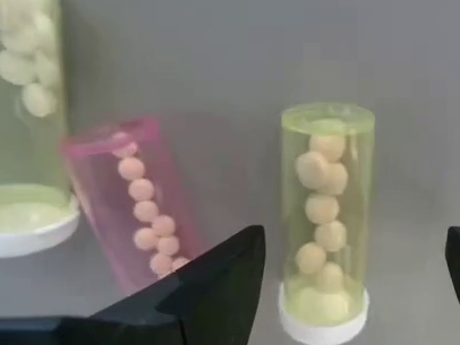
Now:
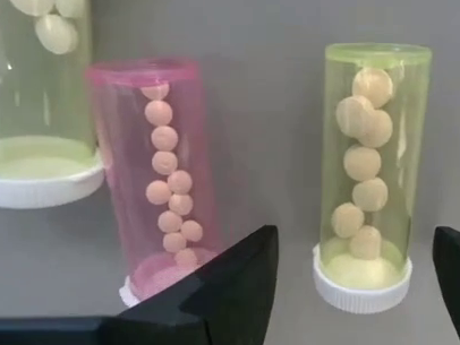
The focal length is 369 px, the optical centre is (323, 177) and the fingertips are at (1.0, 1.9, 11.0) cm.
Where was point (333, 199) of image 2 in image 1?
[296, 240]
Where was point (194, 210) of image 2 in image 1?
[181, 249]
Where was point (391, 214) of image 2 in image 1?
[350, 252]
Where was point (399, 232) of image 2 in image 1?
[357, 268]
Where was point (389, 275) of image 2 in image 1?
[349, 307]
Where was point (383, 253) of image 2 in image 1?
[344, 287]
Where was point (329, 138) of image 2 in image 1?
[288, 188]
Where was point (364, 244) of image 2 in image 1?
[327, 279]
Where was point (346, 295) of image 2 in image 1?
[308, 329]
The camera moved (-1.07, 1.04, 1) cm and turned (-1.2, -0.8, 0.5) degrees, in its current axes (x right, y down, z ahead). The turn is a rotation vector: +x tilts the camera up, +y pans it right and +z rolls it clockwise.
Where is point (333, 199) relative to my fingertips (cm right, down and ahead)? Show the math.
Same point in image 1: (296, 240)
Lens distortion: small
Without the rotation = (296, 240) rotated by (1.2, 0.8, -0.5) degrees = (302, 232)
Shift in y = 232 - 199 = 33 px
Pixels from centre = 232 - 177 = 55 px
Depth = (focal length × move down - pixels from centre × move ahead) / shift = (369 × 1.04 - 55 × 1) / 33 = (383.76 - 55) / 33 = 328.76 / 33 = 10.0 cm
Right of the camera = (x - centre x) × depth / focal length = (333 - 323) × 10.0 / 369 = 0.3 cm
Down from the camera = (y - centre y) × depth / focal length = (199 - 177) × 10.0 / 369 = 0.6 cm
From the fingertips = (right, down, depth) - fingertips = (0.3, 0.6, 10.0) - (1.0, 1.9, 11.0) = (-0.7, -1.3, -1.0) cm
Is that point where the fingertips would close? maybe
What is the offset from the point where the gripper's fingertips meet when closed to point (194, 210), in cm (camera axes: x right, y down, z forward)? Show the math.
Same point in image 1: (181, 249)
Lens distortion: small
Without the rotation = (181, 249) rotated by (1.2, 0.8, -0.5) degrees = (188, 242)
Shift in y = 242 - 210 = 32 px
Pixels from centre = 242 - 177 = 65 px
Depth = (focal length × move down - pixels from centre × move ahead) / shift = (369 × 1.04 - 65 × 1) / 32 = (383.76 - 65) / 32 = 318.76 / 32 = 10.0 cm
Right of the camera = (x - centre x) × depth / focal length = (194 - 323) × 10.0 / 369 = -3.5 cm
Down from the camera = (y - centre y) × depth / focal length = (210 - 177) × 10.0 / 369 = 0.9 cm
From the fingertips = (right, down, depth) - fingertips = (-3.5, 0.9, 10.0) - (1.0, 1.9, 11.0) = (-4.5, -1.0, -1.0) cm
Is that point where the fingertips would close? maybe
